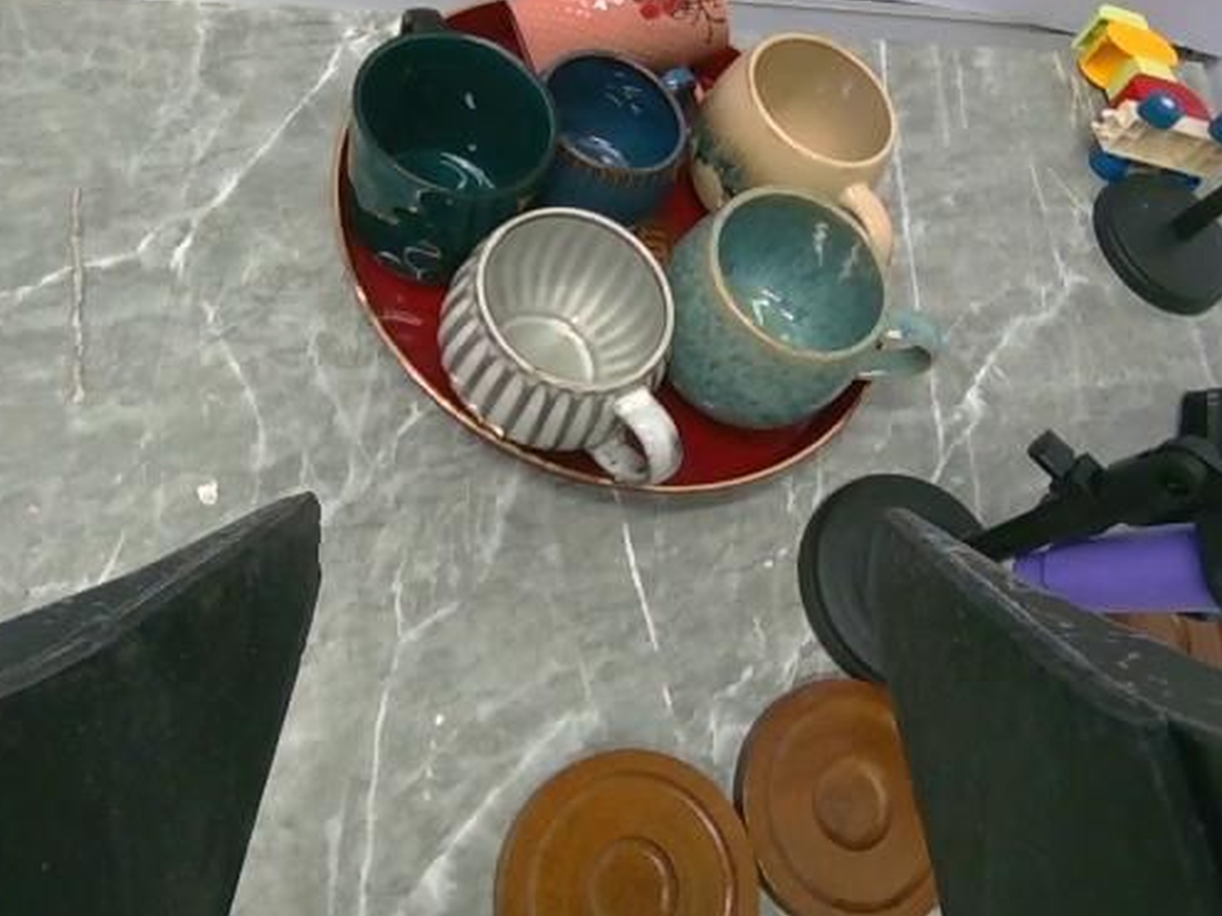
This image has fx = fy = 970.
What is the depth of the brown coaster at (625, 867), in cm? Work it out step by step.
True size ≈ 10.7 cm
Opposite edges: (497, 874), (754, 874)
Size in pixels = 754 − 497 = 257 px
Distance = focal length × true size / size in pixels = 970 × 10.7 / 257 = 40.4 cm
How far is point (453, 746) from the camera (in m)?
0.394
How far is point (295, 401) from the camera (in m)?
0.431
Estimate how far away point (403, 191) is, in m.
0.410
